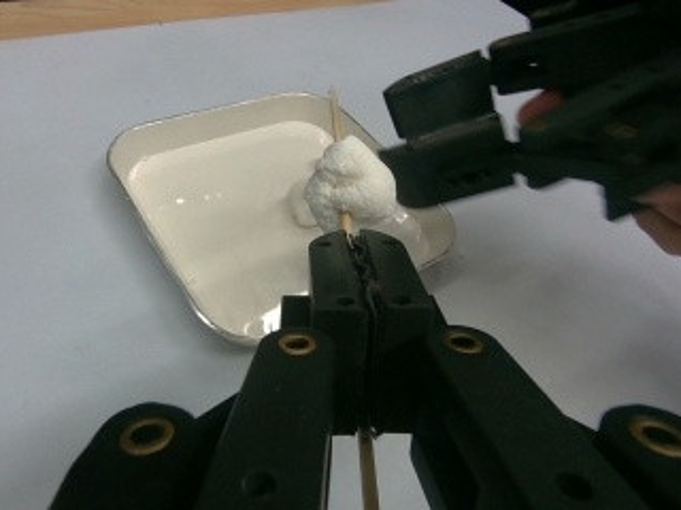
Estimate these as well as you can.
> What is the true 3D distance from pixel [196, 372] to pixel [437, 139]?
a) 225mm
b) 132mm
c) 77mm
b
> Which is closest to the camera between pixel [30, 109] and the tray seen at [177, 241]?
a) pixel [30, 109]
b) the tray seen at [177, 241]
b
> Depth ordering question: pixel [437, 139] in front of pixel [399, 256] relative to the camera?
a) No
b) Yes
a
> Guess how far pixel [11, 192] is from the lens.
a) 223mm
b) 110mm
a
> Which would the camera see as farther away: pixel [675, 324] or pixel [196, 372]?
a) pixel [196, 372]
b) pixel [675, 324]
b
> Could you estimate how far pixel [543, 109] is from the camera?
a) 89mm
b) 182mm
b
